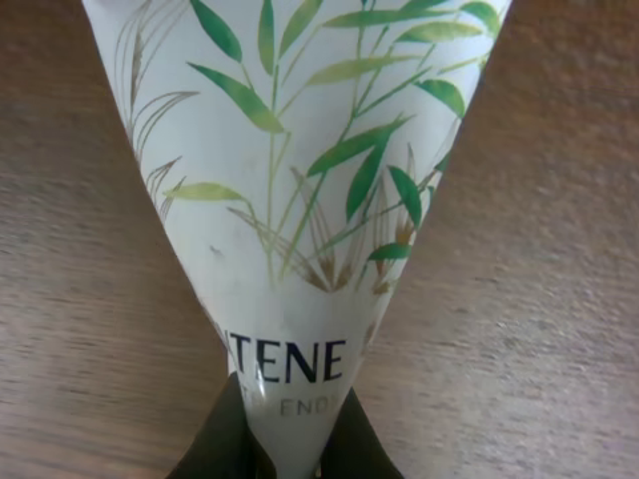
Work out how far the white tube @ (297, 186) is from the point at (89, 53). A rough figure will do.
Best guess: 7 centimeters.
